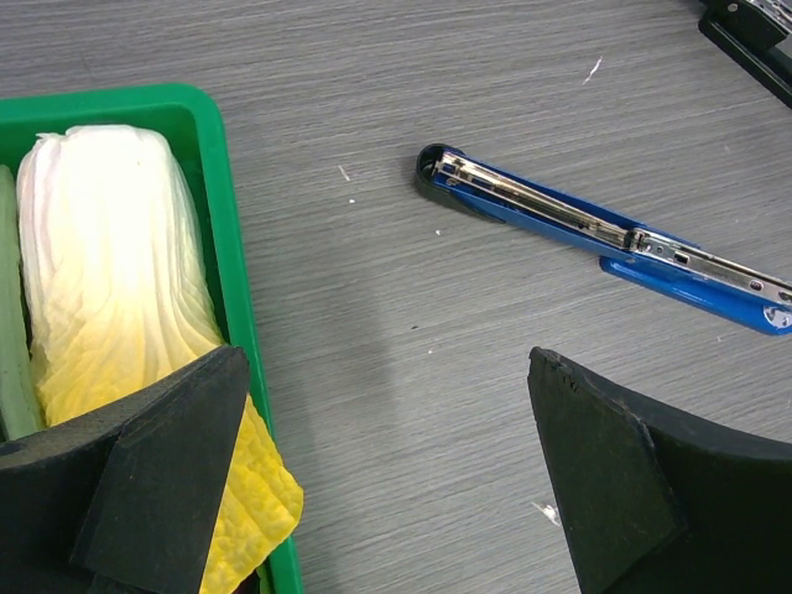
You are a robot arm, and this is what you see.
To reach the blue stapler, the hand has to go right.
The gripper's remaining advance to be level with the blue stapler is 12.8 centimeters.
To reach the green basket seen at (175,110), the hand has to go left.
